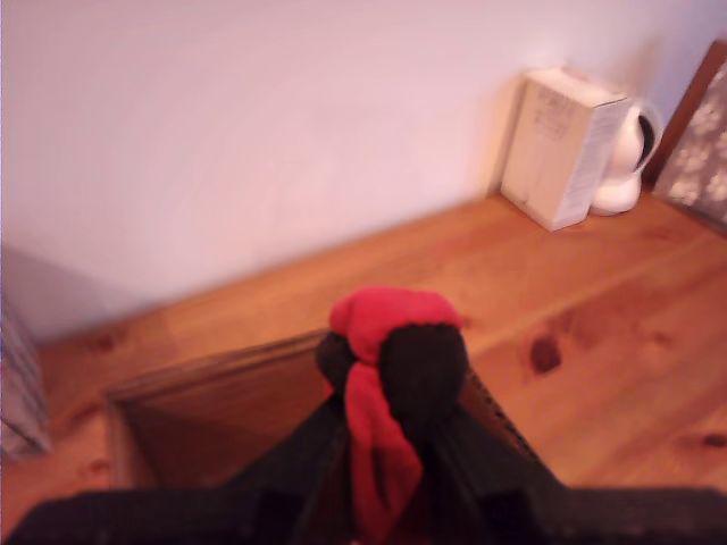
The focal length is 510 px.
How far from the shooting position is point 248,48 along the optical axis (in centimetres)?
35.2

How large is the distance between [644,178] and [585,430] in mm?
369

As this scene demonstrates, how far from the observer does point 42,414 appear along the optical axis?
36.2cm

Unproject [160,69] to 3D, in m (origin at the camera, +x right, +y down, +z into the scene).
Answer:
(-0.133, -0.134, 0.333)

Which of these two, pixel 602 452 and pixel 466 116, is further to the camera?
pixel 466 116

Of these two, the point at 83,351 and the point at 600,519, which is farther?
the point at 83,351

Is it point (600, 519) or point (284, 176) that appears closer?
point (600, 519)

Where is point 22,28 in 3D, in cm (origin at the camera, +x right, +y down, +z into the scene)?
(-19.0, -13.7, 28.2)

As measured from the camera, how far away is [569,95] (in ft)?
1.59

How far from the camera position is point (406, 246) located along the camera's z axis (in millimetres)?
512

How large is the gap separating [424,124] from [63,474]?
1.312 feet

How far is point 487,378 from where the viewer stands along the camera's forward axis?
0.40m

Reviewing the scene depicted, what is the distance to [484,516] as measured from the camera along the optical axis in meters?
0.07

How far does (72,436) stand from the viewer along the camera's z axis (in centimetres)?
35.7

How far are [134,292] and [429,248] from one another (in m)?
0.27

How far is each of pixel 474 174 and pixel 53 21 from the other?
0.41 metres

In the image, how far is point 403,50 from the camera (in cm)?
41.8

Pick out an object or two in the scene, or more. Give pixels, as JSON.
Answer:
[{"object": "footbag", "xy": [392, 363]}]
